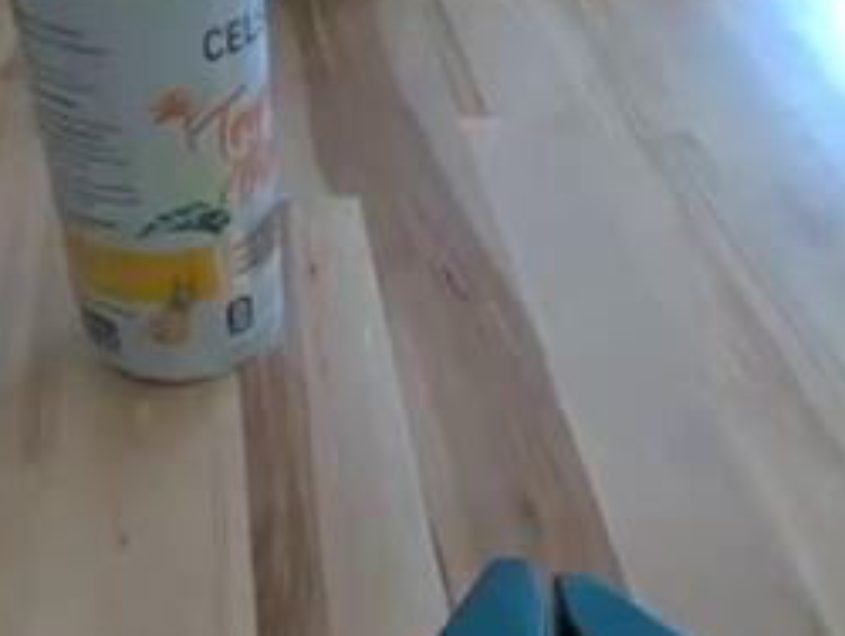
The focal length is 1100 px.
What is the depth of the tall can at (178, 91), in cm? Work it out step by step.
True size ≈ 5.4 cm
Edge pixels: (35, 101), (268, 86)
Apparent size = √((268 − 35)² + (101 − 86)²) = 233 px
Depth = focal length × true size ÷ apparent size = 1100 × 5.4 ÷ 233 = 25.5 cm
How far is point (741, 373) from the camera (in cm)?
32.4
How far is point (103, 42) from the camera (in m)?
0.240
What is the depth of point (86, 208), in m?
0.271
